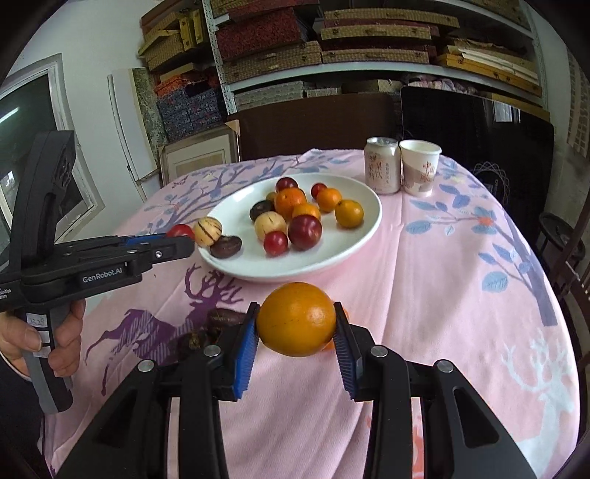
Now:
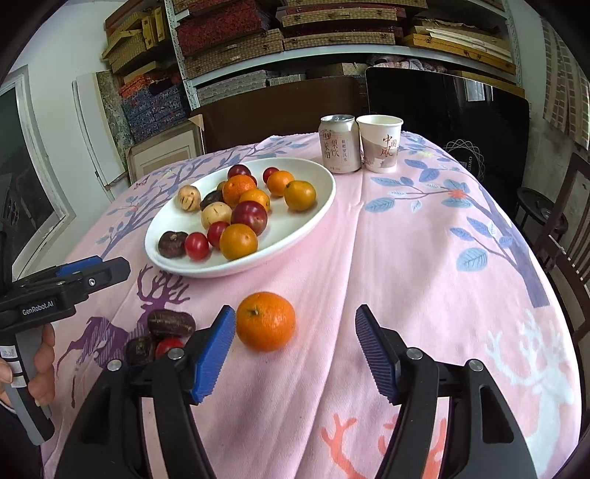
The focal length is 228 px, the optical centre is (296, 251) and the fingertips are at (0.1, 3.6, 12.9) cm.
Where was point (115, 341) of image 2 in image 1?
[159, 335]
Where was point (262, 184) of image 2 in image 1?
[310, 198]
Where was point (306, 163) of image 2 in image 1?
[353, 182]
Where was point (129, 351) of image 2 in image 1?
[181, 345]
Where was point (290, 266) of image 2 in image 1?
[340, 276]
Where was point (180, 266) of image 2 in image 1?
[234, 269]
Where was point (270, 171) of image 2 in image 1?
[318, 187]
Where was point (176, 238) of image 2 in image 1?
[228, 241]
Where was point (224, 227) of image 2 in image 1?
[280, 236]
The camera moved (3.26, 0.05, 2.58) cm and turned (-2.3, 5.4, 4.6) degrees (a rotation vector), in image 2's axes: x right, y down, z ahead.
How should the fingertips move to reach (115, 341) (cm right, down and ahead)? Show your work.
Match in image 1: (159, 335)
Lens distortion: too large to triangulate
Estimated depth ≈ 17.9 cm
Right of the camera ≈ -20.3 cm
Down from the camera ≈ 10.1 cm
From the fingertips = (right, down, depth) - fingertips = (-20.3, 10.1, 17.9) - (0.1, 3.6, 12.9) = (-20.4, 6.5, 5.0) cm
Would the fingertips close on that exact spot? no
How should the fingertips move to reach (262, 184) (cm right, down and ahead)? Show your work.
Match in image 1: (310, 198)
Lens distortion: small
With the camera's turn undone = (310, 198) rotated by (2.3, -5.4, -4.6) degrees = (284, 188)
Shift in x = 284 - 262 = 22 px
Pixels from centre = 284 - 296 = -12 px
Depth = (focal length * move right - pixels from centre * move ahead) / shift = (228 * 3.26 - (-12) * 2.58) / 22 = (743.28 - (-30.96)) / 22 = 774.24 / 22 = 35.2 cm
Right of the camera ≈ -5.5 cm
Down from the camera ≈ -10.8 cm
From the fingertips = (right, down, depth) - fingertips = (-5.5, -10.8, 35.2) - (0.1, 3.6, 12.9) = (-5.6, -14.4, 22.3) cm
Would the fingertips close on that exact spot? no
